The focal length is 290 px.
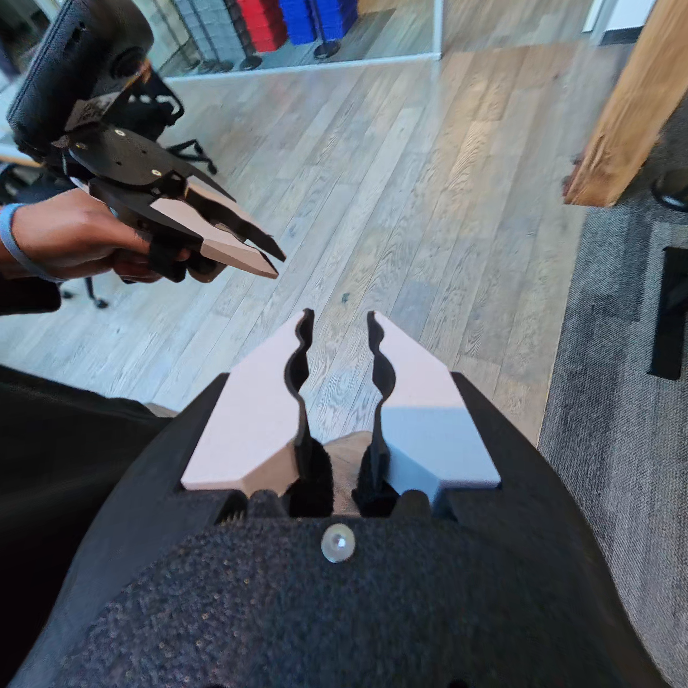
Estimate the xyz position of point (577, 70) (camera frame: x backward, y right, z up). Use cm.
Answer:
(-172.7, 139.9, 163.5)

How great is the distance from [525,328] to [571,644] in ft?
4.40

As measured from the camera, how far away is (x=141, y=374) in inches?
62.25

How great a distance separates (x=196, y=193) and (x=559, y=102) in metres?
2.33

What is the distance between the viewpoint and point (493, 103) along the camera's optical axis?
1794 millimetres

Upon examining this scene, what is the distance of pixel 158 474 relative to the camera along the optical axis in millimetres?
64

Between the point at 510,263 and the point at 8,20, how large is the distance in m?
4.73

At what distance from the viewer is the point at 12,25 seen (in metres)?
2.60

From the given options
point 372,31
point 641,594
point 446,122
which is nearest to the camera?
point 641,594

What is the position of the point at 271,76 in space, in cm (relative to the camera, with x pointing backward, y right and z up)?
(-271.6, -67.9, 251.7)

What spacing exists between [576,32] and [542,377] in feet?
7.98

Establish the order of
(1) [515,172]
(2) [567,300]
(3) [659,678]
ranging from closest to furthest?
(3) [659,678]
(2) [567,300]
(1) [515,172]

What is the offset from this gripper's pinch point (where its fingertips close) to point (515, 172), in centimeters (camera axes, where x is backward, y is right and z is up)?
(-136.7, 90.5, 88.9)

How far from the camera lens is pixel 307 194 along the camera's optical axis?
1.87m

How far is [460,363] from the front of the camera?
1.18m

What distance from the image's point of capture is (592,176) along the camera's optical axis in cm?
121.5

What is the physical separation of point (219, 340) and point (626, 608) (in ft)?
5.87

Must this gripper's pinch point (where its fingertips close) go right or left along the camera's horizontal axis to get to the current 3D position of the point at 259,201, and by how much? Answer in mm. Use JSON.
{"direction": "left", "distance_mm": 576}

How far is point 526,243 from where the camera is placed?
1.33m

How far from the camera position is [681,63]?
0.87m

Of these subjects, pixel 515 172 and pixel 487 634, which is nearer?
pixel 487 634

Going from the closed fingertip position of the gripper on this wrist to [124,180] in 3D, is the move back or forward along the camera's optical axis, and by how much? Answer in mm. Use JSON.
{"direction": "forward", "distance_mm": 48}

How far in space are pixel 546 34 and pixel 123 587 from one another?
3188mm

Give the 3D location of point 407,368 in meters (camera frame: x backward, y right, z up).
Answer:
(-0.096, 0.021, -0.008)

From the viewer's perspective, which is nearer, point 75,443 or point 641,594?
point 75,443

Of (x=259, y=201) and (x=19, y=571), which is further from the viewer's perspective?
(x=259, y=201)

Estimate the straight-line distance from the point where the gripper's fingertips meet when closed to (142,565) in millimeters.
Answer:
120
